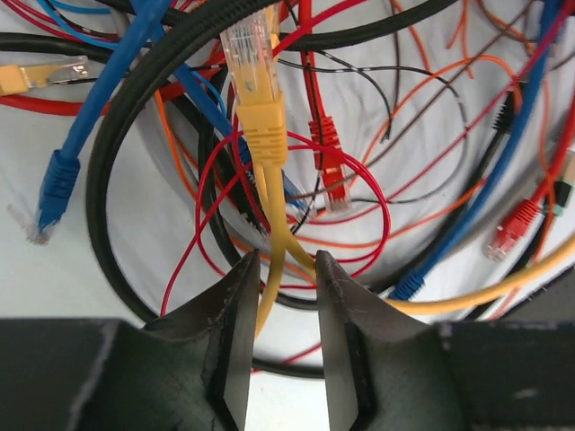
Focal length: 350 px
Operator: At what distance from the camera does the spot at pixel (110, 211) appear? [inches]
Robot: Approx. 6 inches.
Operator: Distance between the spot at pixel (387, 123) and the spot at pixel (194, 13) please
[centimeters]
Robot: Approx. 14 centimeters.
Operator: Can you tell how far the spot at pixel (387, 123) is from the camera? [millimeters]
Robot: Approx. 192 millimeters.
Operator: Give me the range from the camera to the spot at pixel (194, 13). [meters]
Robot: Approx. 0.08 meters.
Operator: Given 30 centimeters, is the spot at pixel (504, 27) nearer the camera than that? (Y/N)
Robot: Y.
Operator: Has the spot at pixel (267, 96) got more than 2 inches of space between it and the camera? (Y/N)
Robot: Y.
